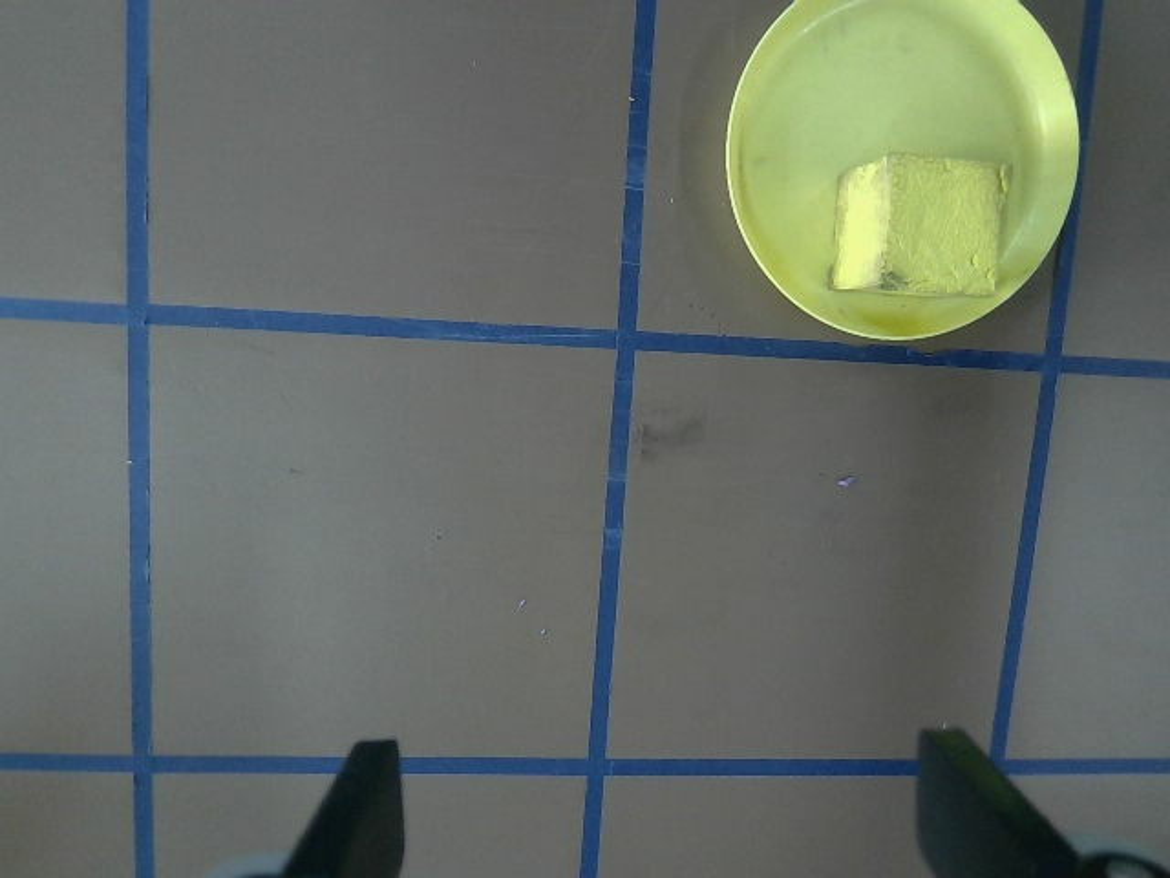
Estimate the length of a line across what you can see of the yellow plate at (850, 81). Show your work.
True span: about 18.2 cm
Opposite edges: (728, 170), (1075, 170)
Span in the image = 1075 - 728 = 347 px
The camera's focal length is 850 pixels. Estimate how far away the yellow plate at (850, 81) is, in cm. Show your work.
Distance from the camera = focal length * true span / span in the image = 850 * 18.2 / 347 = 44.6 cm
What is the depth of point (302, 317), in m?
0.425
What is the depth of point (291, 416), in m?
0.432
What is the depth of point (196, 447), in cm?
43.0
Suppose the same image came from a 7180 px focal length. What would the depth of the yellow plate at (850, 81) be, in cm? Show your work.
Distance from the camera = focal length * true span / span in the image = 7180 * 18.2 / 347 = 376.6 cm
